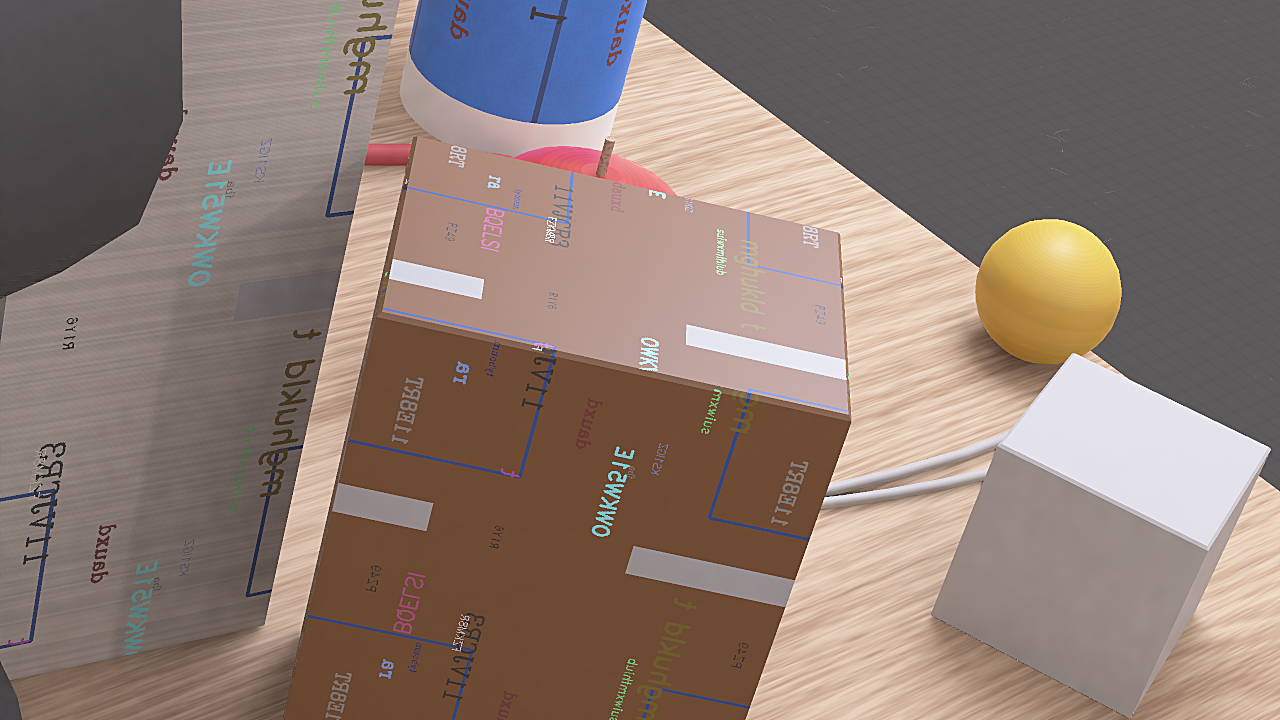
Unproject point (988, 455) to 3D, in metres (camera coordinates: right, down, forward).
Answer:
(0.093, 0.026, 0.721)

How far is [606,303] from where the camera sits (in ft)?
1.616

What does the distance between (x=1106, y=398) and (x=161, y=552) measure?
23.5cm

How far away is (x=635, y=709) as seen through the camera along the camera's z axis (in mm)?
521

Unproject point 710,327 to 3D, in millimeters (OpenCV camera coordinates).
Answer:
(13, -6, 494)

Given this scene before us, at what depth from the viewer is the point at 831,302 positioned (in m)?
0.512

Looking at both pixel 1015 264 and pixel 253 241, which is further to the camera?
pixel 1015 264

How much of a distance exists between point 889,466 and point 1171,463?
90 mm

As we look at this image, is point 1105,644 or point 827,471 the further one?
point 1105,644

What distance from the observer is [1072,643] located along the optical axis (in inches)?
25.23

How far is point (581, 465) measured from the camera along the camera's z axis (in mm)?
489

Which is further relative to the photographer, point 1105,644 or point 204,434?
point 1105,644

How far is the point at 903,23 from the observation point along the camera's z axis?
2556 mm

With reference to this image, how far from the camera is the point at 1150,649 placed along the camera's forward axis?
63.2cm

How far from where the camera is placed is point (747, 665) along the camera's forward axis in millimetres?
514

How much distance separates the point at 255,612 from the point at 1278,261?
73.82 inches

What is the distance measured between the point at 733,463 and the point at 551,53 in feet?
0.984
